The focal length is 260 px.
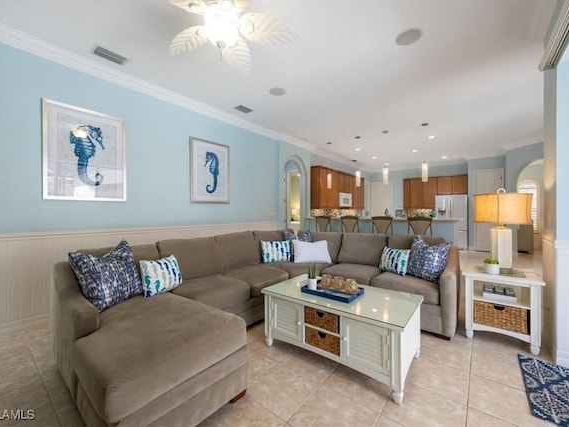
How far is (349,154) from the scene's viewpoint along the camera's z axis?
23.9 ft

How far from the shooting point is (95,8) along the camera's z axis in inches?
81.4

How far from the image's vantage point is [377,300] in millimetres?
2027

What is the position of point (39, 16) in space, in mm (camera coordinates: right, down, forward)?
(-2082, -1675, 2185)

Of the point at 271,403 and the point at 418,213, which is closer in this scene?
the point at 271,403

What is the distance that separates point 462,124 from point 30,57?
246 inches

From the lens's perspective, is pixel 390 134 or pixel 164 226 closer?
pixel 164 226

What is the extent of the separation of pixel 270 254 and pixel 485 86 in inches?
141

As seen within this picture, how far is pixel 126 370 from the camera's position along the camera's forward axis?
1140 millimetres

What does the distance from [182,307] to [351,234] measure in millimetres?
2491

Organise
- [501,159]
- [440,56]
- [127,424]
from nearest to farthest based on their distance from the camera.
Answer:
1. [127,424]
2. [440,56]
3. [501,159]

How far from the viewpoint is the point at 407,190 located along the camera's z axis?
28.4ft

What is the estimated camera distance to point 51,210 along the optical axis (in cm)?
268

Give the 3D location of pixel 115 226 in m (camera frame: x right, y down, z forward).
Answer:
(-2.06, 0.16, 3.13)

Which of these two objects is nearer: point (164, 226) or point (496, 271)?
point (496, 271)

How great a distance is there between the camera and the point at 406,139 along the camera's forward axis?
226 inches

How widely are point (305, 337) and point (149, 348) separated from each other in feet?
3.88

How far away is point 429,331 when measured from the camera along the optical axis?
2411mm

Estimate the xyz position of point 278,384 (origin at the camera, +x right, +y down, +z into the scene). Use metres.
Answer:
(-0.04, 1.18, 1.76)

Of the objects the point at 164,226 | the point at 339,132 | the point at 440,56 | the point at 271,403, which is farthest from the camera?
the point at 339,132

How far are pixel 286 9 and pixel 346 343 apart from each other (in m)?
2.60

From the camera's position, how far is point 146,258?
95.1 inches

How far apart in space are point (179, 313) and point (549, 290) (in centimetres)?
296
